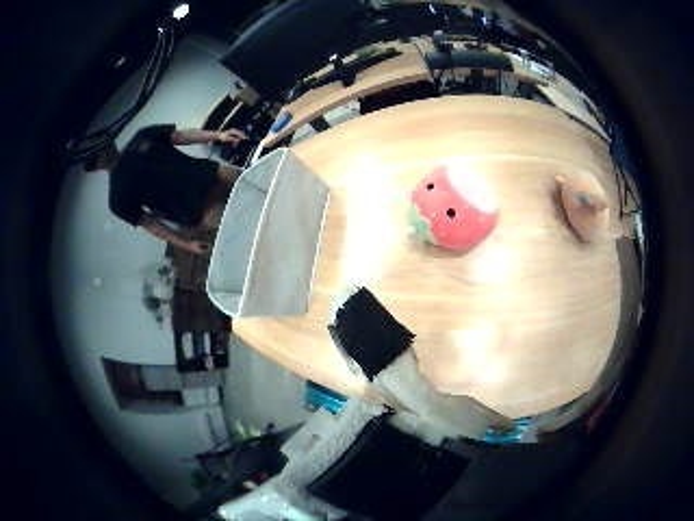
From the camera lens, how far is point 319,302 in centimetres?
34.6

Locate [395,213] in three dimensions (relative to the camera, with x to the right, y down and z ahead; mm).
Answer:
(97, -82, 305)

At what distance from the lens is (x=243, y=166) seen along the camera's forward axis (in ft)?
6.47

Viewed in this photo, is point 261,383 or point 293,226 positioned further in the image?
point 261,383

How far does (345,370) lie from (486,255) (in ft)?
1.07

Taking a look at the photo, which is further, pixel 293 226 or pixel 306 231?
pixel 306 231

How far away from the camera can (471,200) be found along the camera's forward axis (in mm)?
163

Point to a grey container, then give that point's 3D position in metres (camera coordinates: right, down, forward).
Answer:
(272, 229), at (-0.128, -0.047, 0.267)

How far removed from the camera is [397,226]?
0.974ft

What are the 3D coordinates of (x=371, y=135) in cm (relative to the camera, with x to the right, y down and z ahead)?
(7.3, -33.4, 38.6)

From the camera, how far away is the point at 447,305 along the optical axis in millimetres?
224

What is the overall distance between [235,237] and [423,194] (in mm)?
462

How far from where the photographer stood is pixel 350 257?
334 mm

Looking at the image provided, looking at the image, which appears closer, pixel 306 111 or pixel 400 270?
pixel 400 270

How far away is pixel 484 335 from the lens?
182 millimetres

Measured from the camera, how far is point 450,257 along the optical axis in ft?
0.79

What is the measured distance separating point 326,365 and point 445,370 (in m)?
0.23

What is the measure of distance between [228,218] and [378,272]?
1.353 feet
